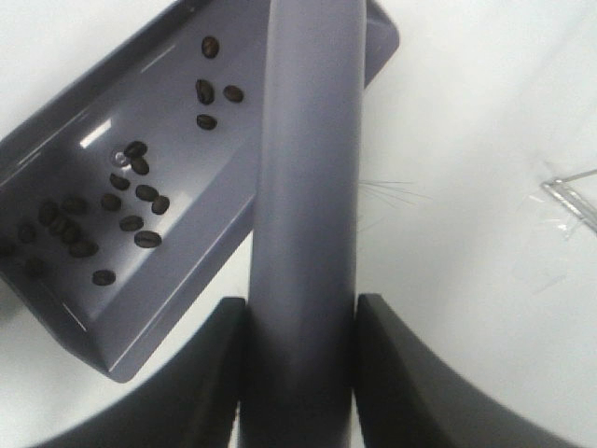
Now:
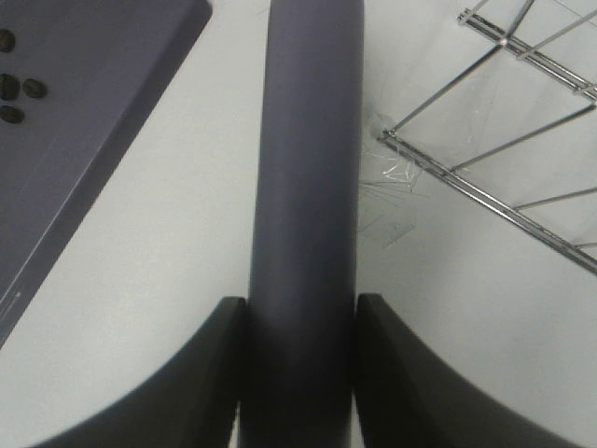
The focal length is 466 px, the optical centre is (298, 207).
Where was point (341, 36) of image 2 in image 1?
moved
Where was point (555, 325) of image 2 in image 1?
out of view
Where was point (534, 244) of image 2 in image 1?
out of view
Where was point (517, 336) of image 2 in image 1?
out of view
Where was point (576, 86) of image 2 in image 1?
out of view
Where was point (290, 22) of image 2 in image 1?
moved
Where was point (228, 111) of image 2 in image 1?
[418, 130]
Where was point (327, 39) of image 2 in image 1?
moved
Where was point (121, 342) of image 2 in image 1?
hidden
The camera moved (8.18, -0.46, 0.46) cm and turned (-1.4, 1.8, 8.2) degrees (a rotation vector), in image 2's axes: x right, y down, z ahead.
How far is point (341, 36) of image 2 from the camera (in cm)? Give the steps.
Same point in image 1: it moved, so can't triangulate
Estimated depth: about 11.8 cm
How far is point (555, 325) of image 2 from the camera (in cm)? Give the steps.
Same point in image 1: out of view, so can't triangulate
Estimated depth: about 24.1 cm
